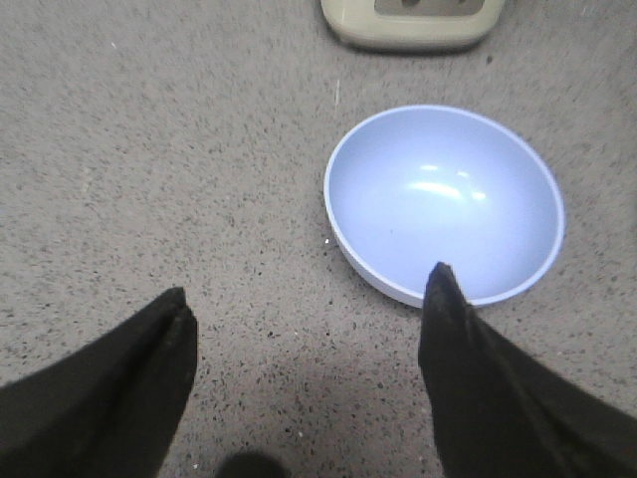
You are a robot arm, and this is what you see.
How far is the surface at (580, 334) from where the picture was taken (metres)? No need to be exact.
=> 0.29 metres.
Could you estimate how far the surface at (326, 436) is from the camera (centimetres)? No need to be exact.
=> 26 centimetres.
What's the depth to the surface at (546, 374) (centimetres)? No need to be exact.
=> 8 centimetres.
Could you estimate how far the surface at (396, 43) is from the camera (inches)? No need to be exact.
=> 16 inches.
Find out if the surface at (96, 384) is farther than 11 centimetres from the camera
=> No.
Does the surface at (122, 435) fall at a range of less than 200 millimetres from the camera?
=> Yes.
